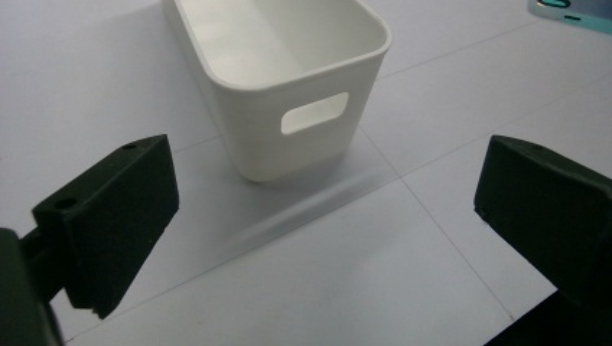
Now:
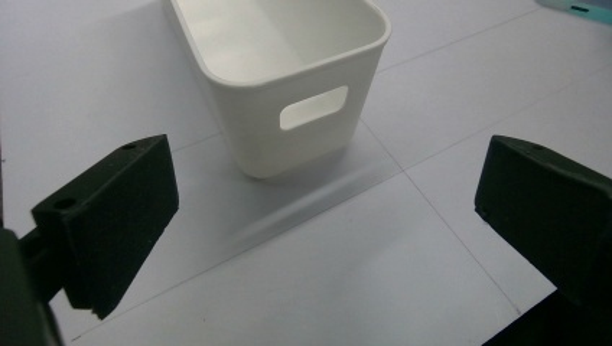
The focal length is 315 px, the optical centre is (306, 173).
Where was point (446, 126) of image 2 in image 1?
[443, 134]
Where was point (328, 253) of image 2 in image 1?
[325, 257]
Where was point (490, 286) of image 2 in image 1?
[484, 292]
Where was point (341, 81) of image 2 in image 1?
[342, 88]
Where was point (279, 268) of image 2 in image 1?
[276, 272]
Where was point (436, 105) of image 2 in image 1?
[433, 114]
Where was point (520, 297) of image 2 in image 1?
[513, 304]
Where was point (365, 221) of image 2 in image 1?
[363, 226]
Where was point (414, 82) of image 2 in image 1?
[412, 91]
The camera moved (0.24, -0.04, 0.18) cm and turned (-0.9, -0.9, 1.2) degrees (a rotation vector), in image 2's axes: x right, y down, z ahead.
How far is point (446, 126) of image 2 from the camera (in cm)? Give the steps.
Match in image 1: (443, 134)
Lens distortion: small
Corrected for the turn = (443, 134) rotated by (0.9, 0.9, -1.2) degrees = (448, 126)
Shift in x = 448 - 446 = 2 px, too small to triangulate
Depth by eye ≈ 24.6 cm
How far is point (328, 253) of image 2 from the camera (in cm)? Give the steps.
Match in image 1: (325, 257)
Lens distortion: small
Corrected for the turn = (325, 257) rotated by (0.9, 0.9, -1.2) degrees = (332, 251)
Shift in x = 332 - 328 = 4 px, too small to triangulate
Depth by eye ≈ 19.2 cm
